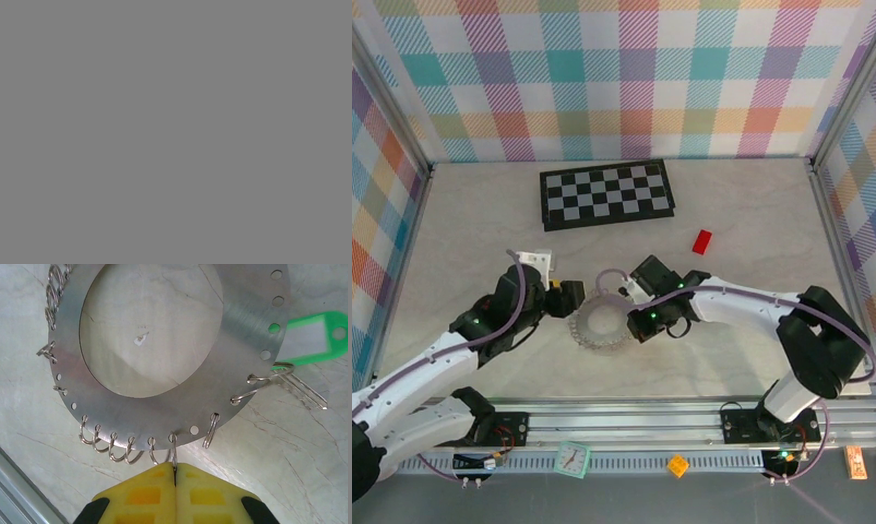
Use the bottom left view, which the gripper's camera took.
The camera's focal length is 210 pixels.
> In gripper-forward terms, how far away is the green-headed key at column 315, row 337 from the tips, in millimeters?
~35 millimeters
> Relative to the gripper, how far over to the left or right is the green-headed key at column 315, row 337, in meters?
right: 0.07 meters
